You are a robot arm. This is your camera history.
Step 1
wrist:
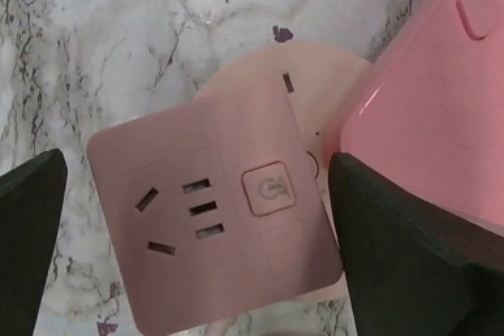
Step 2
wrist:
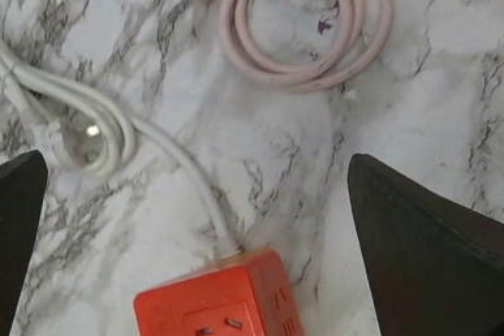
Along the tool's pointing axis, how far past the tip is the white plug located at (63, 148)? 3.7 inches
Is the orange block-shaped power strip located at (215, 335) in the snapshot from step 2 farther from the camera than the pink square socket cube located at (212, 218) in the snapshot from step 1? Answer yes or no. yes
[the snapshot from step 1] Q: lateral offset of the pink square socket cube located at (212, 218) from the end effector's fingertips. right: 0.2 inches
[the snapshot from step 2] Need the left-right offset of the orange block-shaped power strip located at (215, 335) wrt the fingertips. right: 0.2 inches
